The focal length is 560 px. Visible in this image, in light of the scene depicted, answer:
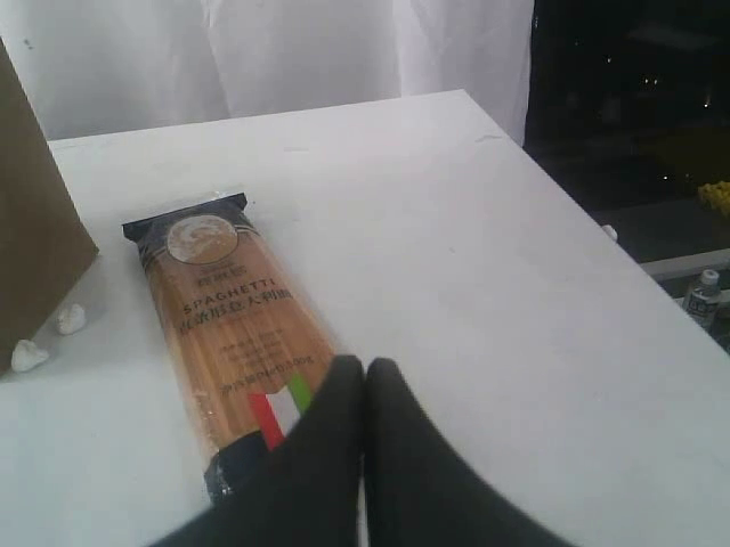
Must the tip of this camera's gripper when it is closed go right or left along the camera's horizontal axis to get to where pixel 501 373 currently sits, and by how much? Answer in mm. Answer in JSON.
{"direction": "right", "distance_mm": 82}

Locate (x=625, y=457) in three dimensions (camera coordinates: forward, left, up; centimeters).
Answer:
(28.4, -13.1, -10.4)

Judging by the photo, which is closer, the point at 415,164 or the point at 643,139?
the point at 415,164

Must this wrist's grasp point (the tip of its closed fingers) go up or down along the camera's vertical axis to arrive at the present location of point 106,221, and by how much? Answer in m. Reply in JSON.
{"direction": "up", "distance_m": 0.057}

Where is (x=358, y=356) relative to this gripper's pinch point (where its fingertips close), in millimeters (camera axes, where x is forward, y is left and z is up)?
(233, 3, -35)

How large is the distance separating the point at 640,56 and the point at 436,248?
2186 millimetres

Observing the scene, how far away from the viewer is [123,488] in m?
0.289

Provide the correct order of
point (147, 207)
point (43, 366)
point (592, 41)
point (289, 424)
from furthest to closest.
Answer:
1. point (592, 41)
2. point (147, 207)
3. point (43, 366)
4. point (289, 424)

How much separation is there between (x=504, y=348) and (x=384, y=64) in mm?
558

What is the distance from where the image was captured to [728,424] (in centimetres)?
29.5

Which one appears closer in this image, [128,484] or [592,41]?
[128,484]

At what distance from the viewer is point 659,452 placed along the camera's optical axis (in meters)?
0.285

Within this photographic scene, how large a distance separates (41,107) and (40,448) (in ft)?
1.842

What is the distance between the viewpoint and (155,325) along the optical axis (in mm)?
389

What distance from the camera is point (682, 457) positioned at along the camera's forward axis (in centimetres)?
28.2

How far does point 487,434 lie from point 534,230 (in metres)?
0.205

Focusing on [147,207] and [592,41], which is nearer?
[147,207]

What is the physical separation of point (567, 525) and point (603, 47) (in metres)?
2.260

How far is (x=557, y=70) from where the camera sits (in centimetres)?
217.5

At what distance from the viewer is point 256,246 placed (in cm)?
41.8

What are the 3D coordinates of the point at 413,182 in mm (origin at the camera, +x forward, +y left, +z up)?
(533, -47, 64)

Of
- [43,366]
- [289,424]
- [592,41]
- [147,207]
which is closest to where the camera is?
[289,424]

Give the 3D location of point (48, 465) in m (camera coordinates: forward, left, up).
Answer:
(0.302, 0.168, -0.115)

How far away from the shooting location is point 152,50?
0.727 m

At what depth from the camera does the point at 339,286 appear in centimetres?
41.2

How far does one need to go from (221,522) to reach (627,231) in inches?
76.38

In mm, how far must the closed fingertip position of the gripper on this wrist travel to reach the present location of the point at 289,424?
174
